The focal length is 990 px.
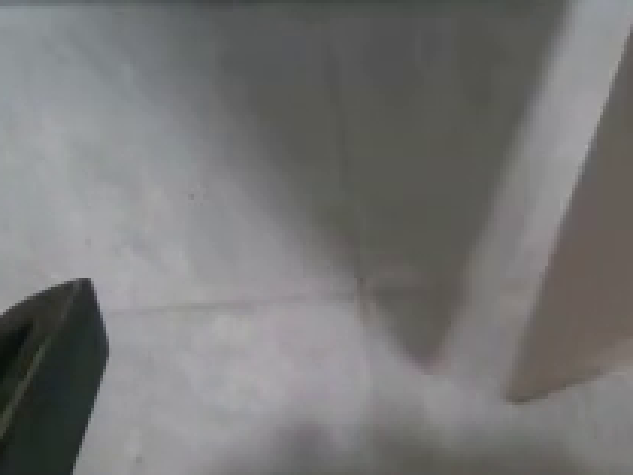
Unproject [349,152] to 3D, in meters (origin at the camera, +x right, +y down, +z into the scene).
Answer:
(0.030, -0.072, 0.869)

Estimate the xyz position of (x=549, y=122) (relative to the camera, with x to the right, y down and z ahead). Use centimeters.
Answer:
(21.2, -10.4, 90.0)

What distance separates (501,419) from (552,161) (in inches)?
9.49

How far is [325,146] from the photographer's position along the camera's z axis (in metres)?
0.87

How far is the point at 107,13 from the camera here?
877mm

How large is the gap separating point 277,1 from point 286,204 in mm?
187

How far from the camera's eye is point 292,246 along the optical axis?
2.750 ft

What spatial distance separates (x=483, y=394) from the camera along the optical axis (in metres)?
0.82

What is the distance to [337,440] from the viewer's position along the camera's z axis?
793 mm

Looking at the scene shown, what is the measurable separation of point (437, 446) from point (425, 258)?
162 millimetres

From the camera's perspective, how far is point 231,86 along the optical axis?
873mm

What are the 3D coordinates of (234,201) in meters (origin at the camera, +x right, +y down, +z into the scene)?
(-0.068, -0.029, 0.844)

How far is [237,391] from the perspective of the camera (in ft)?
2.61

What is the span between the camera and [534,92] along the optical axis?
90.7cm

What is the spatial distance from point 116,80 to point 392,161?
0.792 feet

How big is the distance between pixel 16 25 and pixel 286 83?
22.6cm

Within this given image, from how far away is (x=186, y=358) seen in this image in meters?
0.80

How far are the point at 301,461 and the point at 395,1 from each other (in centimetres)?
42.3
